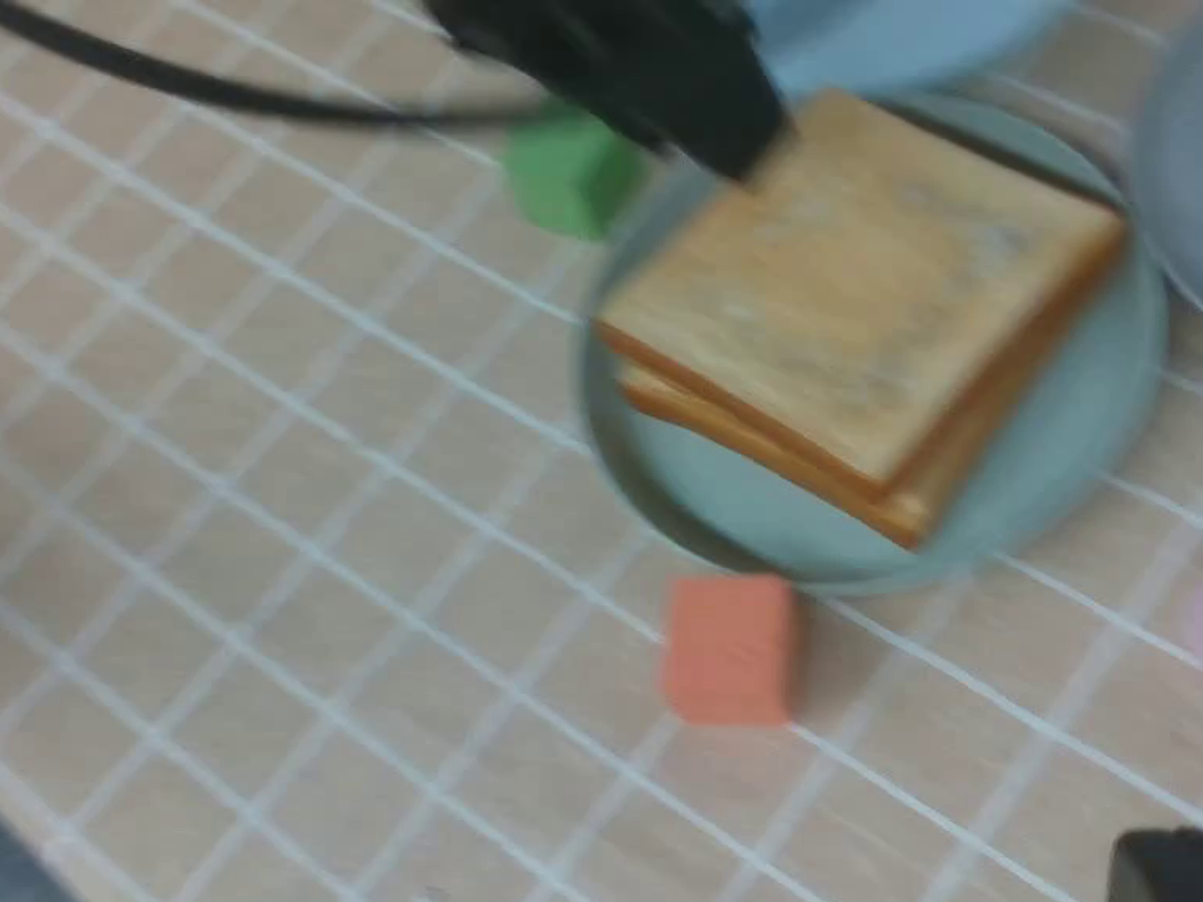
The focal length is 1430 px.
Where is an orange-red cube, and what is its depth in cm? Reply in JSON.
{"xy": [727, 664], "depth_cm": 40.8}
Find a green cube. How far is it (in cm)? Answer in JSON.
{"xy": [573, 163], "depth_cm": 49.7}
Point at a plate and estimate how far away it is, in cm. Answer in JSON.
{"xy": [748, 522], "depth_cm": 46.1}
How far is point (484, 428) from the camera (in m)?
0.499
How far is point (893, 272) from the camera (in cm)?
43.6
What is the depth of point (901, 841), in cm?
41.0
